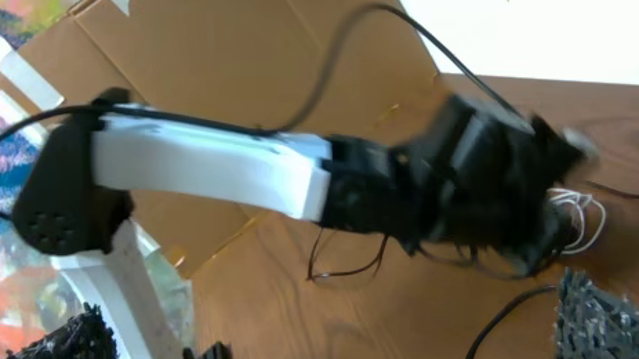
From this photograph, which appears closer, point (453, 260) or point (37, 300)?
point (453, 260)

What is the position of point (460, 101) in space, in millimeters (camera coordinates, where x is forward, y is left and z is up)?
(348, -110, 61)

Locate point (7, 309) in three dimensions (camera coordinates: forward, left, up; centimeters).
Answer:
(99.3, 69.6, -29.1)

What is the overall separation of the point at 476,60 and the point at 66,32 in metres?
0.841

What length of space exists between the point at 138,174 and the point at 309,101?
2.399 ft

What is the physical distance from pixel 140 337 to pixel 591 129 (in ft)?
2.075

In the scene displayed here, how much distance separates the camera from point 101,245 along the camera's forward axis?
0.360 m

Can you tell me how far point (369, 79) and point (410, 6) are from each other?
19.1 centimetres

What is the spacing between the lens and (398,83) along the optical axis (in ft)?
3.606

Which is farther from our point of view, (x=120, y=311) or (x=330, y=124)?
(x=330, y=124)

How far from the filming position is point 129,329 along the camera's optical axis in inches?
16.42

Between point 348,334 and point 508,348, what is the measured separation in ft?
0.714

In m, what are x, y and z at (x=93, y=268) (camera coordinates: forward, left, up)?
(0.374, 0.189, -0.074)

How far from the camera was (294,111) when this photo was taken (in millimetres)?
1044

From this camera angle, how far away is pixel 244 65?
98.5 cm

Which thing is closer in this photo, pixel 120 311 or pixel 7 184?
pixel 120 311

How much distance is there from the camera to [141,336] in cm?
42.4

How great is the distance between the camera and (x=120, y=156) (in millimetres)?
326

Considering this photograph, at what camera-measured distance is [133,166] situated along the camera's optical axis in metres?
0.330

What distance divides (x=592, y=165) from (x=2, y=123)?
41.12 inches

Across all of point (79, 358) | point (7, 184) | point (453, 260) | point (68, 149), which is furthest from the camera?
point (7, 184)

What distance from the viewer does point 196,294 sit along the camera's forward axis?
0.975 meters

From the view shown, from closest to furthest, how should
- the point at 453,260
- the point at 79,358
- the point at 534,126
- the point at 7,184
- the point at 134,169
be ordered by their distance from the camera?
the point at 79,358 → the point at 134,169 → the point at 534,126 → the point at 453,260 → the point at 7,184
